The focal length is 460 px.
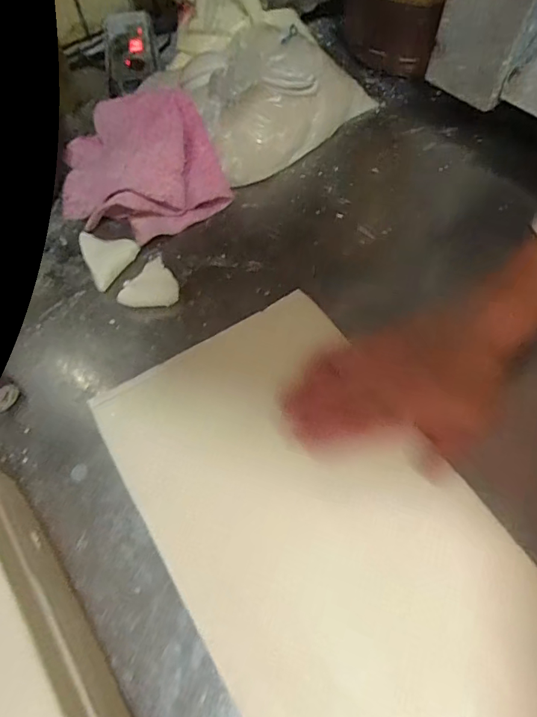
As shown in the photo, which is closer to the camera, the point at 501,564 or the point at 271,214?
the point at 501,564

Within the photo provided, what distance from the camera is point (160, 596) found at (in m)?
0.304

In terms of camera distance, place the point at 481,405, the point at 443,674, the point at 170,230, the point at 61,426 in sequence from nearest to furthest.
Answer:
the point at 443,674, the point at 481,405, the point at 61,426, the point at 170,230

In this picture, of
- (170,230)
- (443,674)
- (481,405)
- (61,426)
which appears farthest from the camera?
(170,230)

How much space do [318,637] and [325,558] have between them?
0.044 metres

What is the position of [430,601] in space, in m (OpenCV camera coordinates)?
(0.099, 0.149, 0.282)

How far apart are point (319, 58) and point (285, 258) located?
23.0cm

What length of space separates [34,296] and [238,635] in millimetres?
317

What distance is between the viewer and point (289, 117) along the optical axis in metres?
0.454

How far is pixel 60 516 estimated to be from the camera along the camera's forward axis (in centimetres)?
32.5

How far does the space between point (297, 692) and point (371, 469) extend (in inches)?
5.32

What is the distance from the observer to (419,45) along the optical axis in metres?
0.489

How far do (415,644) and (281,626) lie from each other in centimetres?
8.0

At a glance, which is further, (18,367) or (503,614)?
(18,367)

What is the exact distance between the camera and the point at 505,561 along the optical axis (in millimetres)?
283

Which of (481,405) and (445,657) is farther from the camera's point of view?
(481,405)

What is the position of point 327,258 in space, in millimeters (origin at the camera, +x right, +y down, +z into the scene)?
(54, -90, 416)

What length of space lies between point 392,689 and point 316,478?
124 mm

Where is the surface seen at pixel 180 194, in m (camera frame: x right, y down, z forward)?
(-0.081, -0.151, 0.424)

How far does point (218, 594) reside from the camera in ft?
0.929

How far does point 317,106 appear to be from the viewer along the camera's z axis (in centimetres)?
46.6

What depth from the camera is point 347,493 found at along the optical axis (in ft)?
1.012

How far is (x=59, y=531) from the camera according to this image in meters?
0.321
